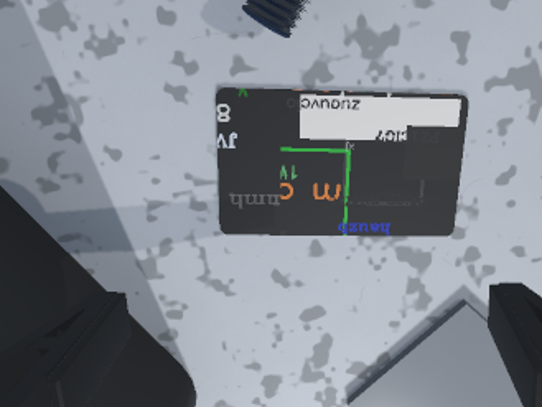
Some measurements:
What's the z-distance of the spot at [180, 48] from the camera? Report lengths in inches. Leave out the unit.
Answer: 6.8
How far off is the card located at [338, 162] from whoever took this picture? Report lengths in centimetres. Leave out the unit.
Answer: 18.5
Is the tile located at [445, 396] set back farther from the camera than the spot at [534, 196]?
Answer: yes
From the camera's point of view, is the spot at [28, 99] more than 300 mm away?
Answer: no
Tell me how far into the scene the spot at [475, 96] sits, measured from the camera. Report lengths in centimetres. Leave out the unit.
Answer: 17.2
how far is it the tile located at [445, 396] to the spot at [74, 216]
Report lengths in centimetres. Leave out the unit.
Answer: 16.0
